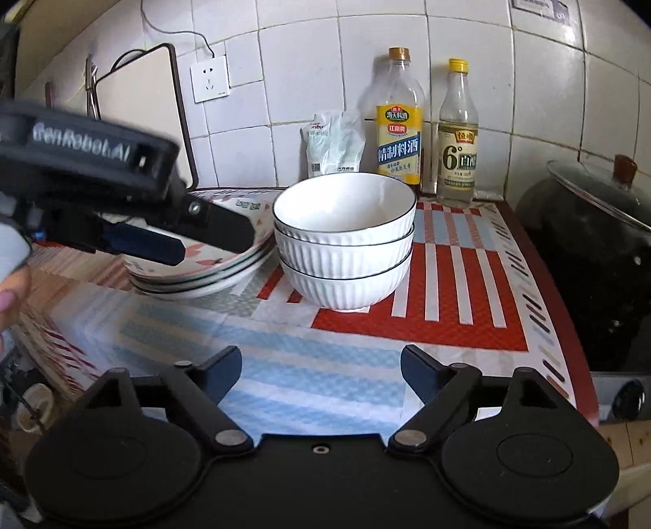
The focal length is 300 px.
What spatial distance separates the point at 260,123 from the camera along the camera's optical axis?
1.730 ft

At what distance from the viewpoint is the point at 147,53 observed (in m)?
0.44

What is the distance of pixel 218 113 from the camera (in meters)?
0.53

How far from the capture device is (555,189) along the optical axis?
0.29m

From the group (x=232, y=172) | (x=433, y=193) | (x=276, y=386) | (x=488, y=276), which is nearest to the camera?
(x=276, y=386)

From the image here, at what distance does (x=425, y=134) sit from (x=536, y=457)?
0.53 metres

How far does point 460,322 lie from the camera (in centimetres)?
25.0

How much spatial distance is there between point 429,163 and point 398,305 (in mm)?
336

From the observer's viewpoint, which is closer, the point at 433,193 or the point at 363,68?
the point at 363,68

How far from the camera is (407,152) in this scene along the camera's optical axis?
428 millimetres

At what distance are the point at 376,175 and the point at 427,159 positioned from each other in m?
0.28

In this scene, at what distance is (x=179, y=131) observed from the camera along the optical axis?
552 millimetres

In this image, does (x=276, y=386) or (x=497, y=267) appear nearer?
(x=276, y=386)

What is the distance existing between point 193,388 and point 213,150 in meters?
0.63

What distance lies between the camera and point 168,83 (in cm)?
48.7

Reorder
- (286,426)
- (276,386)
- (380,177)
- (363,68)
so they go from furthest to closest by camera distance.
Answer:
(363,68)
(380,177)
(276,386)
(286,426)

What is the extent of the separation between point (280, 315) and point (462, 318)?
168 millimetres

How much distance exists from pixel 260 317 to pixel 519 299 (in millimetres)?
264

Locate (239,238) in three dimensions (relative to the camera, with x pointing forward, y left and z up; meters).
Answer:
(0.143, 0.039, 0.021)

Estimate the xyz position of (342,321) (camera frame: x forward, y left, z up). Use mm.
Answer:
(266, -20, -36)

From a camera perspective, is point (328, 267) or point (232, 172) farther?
point (232, 172)

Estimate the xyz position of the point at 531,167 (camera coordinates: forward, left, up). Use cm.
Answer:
(42.0, -38.6, 20.6)

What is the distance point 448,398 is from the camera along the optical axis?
0.234ft
